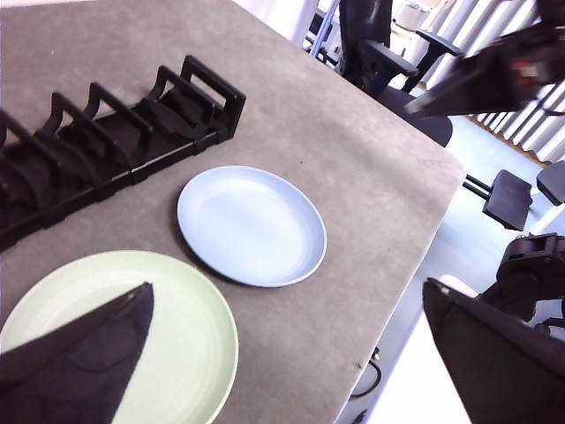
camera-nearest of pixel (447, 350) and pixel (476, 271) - pixel (447, 350)
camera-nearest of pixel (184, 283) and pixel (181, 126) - pixel (184, 283)
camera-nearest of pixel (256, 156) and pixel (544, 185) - pixel (256, 156)
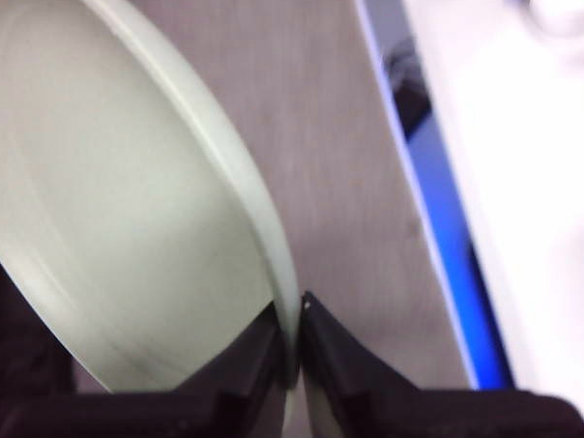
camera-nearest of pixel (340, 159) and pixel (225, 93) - pixel (340, 159)
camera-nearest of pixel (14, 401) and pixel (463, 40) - pixel (463, 40)
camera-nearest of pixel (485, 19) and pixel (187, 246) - pixel (187, 246)
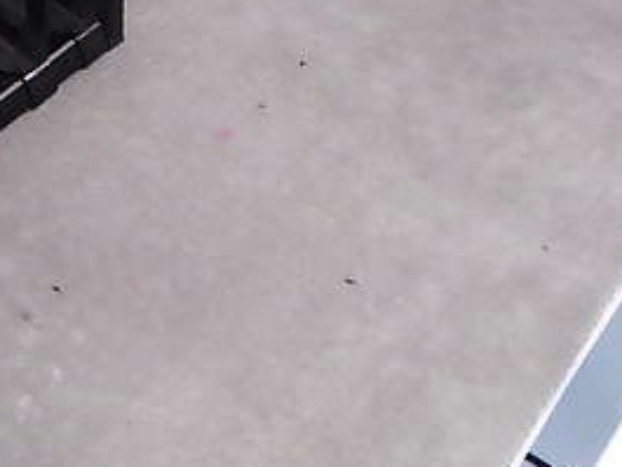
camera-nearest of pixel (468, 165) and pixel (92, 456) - pixel (92, 456)
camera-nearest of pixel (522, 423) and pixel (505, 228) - pixel (522, 423)
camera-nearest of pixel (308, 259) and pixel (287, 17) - pixel (308, 259)
